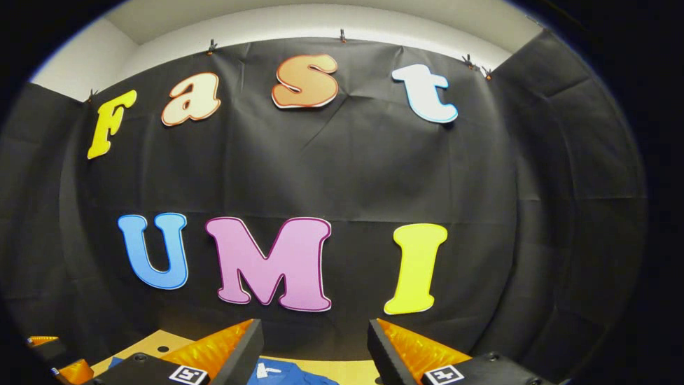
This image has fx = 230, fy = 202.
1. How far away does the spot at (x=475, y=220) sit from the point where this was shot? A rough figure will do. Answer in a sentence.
The picture puts the spot at (x=475, y=220) at a depth of 603mm.
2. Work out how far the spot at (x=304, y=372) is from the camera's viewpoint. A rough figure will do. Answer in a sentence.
The distance from the camera to the spot at (x=304, y=372) is 518mm.
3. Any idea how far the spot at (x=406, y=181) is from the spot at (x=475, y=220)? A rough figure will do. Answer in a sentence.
From the spot at (x=406, y=181) to the spot at (x=475, y=220) it is 269mm.
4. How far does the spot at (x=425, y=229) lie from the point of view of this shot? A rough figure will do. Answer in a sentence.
The distance between the lens and the spot at (x=425, y=229) is 584mm.
